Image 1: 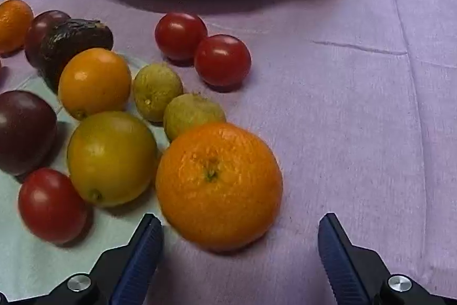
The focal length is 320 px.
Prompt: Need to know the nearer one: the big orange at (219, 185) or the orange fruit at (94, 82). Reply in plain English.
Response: The big orange is nearer.

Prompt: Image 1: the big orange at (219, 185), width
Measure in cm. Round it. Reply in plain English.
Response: 4 cm

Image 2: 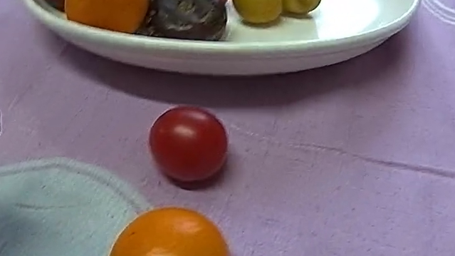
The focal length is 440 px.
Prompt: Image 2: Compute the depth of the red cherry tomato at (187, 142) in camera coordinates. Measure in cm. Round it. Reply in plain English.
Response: 16 cm.

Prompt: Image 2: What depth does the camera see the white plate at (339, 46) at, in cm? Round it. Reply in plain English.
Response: I'd say 17 cm.

